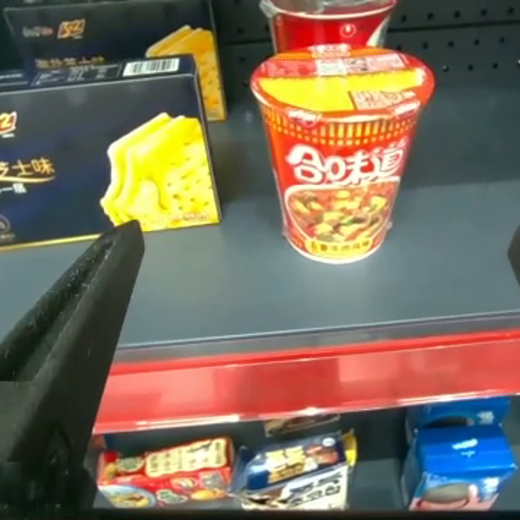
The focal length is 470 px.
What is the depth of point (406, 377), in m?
0.27
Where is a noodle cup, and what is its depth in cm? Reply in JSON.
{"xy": [341, 96], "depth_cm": 23.1}
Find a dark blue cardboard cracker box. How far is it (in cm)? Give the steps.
Location: (65, 149)
Edges: (47, 70), (66, 240)
Span in pixels = sqrt((66 - 47)^2 + (240 - 70)^2) = 171 px
Actual span ≈ 10.8 cm
Distance = focal length * actual span / span in pixels = 470 * 10.8 / 171 = 29.7 cm
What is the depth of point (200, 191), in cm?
30.8
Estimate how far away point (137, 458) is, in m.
0.55
